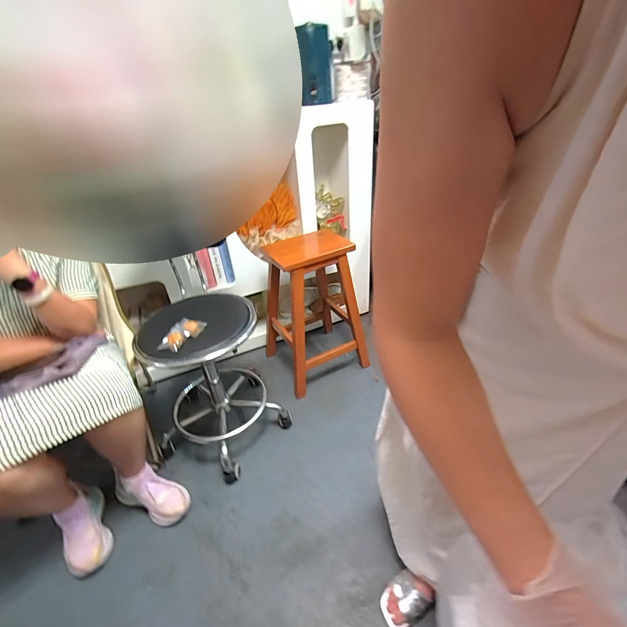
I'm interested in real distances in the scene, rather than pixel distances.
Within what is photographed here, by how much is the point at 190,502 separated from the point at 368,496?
57.6 cm

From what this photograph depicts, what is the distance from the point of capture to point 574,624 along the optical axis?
22.0 cm

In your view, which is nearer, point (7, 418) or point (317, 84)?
point (7, 418)

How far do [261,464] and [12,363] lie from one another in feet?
2.743

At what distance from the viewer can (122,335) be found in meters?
1.249

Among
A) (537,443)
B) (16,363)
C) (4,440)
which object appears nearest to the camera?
(537,443)

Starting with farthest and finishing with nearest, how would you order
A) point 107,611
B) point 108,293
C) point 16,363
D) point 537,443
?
point 108,293, point 16,363, point 107,611, point 537,443

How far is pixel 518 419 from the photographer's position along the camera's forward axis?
1.404 ft

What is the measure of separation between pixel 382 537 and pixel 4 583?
1.132 meters

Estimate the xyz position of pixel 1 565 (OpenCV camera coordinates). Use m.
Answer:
(-0.966, 0.781, 1.035)

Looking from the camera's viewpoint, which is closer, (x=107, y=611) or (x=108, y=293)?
(x=107, y=611)

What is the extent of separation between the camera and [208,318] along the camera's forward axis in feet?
3.941

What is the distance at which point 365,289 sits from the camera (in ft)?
6.034

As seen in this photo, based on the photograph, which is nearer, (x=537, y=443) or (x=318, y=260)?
(x=537, y=443)

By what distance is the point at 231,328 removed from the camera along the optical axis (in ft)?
3.950

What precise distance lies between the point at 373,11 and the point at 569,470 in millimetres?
1682

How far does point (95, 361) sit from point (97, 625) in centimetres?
68.3

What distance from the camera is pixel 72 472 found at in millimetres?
1141

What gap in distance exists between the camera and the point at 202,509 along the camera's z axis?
107.5 centimetres

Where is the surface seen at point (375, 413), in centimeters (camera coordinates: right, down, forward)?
(25.9, 41.2, 138.5)

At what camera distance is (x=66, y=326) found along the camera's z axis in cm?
100.4

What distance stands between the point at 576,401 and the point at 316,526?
0.868m

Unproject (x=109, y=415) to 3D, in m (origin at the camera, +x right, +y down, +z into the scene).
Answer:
(-0.495, 0.249, 0.813)
